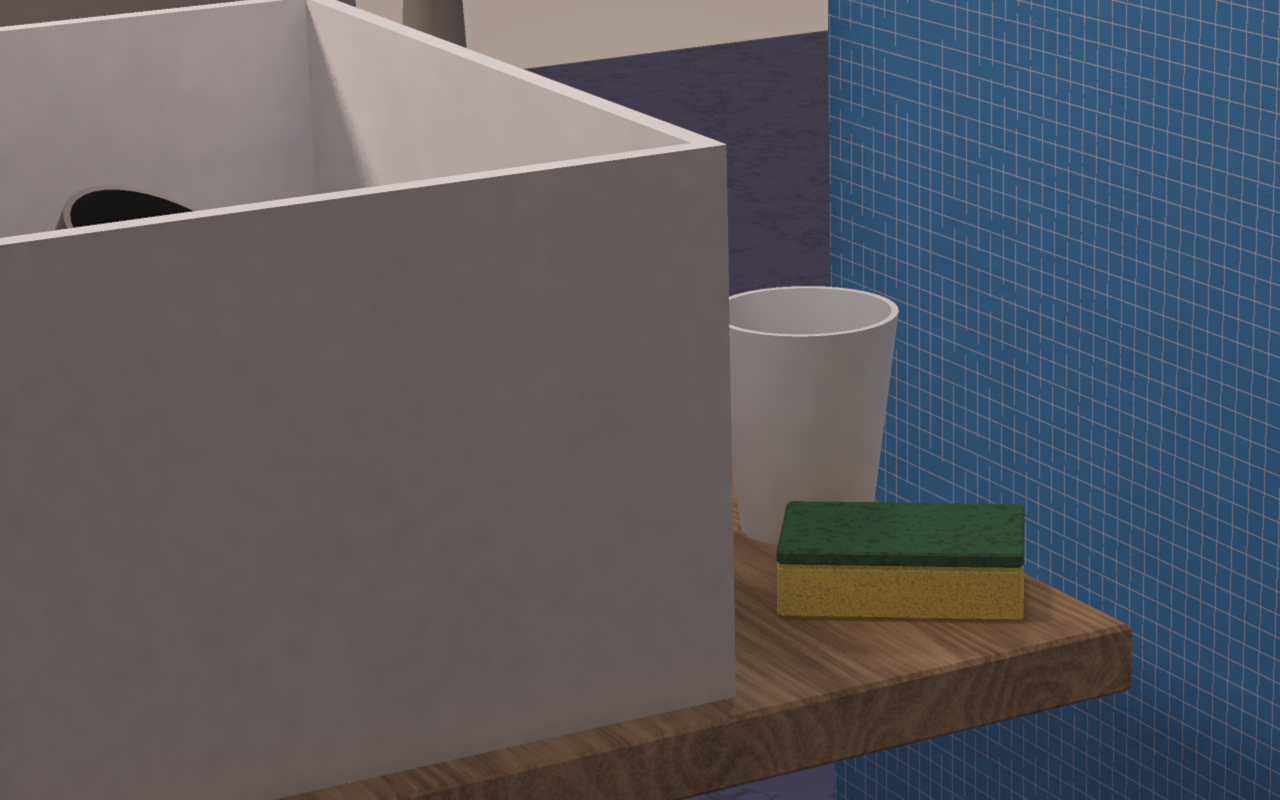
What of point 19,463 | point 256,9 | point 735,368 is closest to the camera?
point 19,463

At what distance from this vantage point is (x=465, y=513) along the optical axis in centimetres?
121.2

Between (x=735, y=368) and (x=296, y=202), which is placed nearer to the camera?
(x=296, y=202)

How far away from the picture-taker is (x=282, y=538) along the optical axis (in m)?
1.18

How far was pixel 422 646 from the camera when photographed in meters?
1.22

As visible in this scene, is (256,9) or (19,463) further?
(256,9)

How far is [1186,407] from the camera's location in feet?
6.21

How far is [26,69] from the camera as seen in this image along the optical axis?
1.50m

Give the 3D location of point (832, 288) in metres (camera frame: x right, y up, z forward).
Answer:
(0.087, 0.050, 1.488)

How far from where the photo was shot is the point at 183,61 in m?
1.53

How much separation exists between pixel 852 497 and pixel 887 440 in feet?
2.44

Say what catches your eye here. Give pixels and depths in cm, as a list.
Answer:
- cup (806, 398): 142.6 cm

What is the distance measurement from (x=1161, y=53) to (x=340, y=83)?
21.50 inches

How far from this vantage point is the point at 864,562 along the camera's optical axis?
1.36 metres

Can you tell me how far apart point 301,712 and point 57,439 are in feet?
0.47

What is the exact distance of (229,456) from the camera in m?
1.16

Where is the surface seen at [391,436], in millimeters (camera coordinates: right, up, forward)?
(-90, -13, 1190)

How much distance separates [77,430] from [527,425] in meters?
0.17
